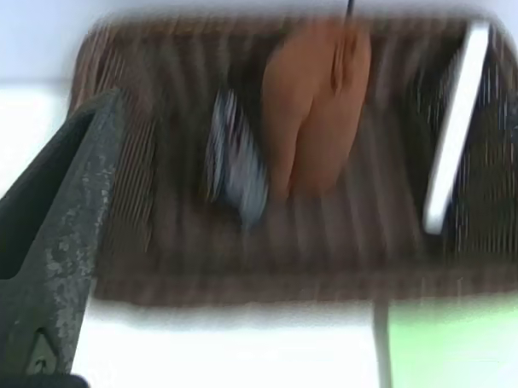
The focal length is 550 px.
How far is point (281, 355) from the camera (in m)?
0.39
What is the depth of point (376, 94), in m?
0.46
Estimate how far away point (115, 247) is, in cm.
36.0
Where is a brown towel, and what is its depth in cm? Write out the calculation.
Location: (318, 66)
Edges: (262, 110), (361, 110)
Apparent size = 361 − 262 = 99 px
Real size ≈ 7.0 cm
Depth = focal length × real size ÷ apparent size = 550 × 7.0 ÷ 99 = 38.9 cm
